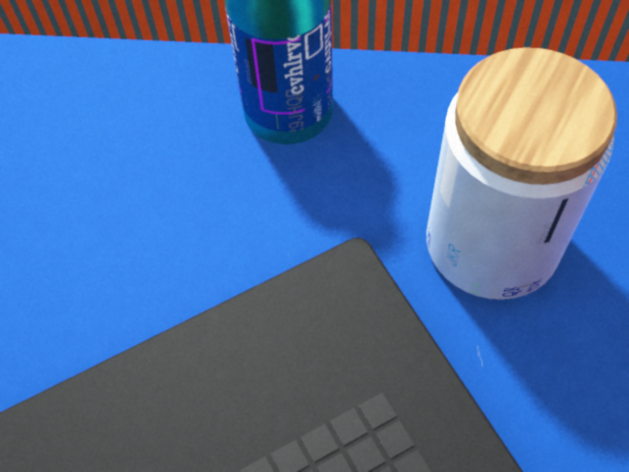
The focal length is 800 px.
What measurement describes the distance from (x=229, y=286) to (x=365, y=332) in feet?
0.311

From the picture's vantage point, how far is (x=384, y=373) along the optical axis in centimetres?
47.3

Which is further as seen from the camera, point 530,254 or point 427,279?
point 427,279

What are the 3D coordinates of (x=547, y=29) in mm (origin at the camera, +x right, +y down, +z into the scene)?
(274, -241, 943)

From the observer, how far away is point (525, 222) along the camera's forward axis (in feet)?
1.383

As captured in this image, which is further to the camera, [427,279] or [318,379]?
[427,279]

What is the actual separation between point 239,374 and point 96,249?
138 mm

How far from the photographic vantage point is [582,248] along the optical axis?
525 mm

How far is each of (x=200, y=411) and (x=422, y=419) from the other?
12.7cm

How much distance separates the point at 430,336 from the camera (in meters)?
0.485

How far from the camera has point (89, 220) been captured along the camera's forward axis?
54.7cm

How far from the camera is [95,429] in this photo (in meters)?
0.462

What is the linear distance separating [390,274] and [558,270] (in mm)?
109

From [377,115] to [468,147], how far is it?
0.614 ft

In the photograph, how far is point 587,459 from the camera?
456mm

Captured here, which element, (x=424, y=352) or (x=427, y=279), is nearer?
(x=424, y=352)

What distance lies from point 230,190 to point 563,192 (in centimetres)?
23.9

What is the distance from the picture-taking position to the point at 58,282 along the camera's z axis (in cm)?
52.4

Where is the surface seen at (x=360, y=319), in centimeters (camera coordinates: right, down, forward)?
(2.8, 5.1, 49.1)

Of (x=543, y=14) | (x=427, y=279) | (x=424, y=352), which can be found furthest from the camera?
(x=543, y=14)

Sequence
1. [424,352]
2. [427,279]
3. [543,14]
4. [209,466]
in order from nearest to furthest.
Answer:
[209,466]
[424,352]
[427,279]
[543,14]

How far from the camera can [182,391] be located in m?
0.472

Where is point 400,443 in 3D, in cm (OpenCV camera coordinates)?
(4.8, 11.7, 45.1)
